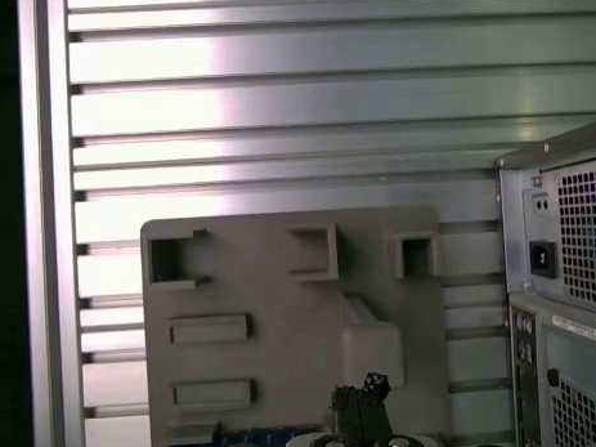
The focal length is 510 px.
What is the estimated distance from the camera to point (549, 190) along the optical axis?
32.5 centimetres

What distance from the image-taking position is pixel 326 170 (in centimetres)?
38.1

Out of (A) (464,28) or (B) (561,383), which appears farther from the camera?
(A) (464,28)

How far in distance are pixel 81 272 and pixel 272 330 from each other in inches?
5.79

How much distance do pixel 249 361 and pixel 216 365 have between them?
0.023m

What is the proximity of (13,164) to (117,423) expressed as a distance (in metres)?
0.991

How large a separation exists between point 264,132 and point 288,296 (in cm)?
12.4

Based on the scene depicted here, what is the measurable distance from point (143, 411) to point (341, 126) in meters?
0.256

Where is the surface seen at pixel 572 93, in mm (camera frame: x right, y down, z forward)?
(213, -101, 378)

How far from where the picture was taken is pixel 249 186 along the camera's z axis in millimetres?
383

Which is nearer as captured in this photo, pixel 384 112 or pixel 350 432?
pixel 350 432

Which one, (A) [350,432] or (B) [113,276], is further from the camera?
(B) [113,276]

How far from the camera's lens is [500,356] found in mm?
378

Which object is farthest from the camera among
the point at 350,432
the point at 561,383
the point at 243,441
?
the point at 243,441

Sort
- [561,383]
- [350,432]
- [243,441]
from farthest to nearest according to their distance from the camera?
[243,441], [561,383], [350,432]

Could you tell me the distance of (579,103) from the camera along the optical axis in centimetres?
37.8

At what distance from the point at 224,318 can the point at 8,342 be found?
104.9 centimetres

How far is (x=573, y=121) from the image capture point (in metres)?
0.378

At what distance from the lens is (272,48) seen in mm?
382

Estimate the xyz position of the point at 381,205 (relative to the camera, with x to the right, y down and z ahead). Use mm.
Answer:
(63, -14, 380)

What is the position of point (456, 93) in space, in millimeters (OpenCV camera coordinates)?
(121, -99, 379)

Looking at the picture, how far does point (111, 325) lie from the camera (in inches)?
15.14

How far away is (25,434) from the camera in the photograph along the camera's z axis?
1.194m
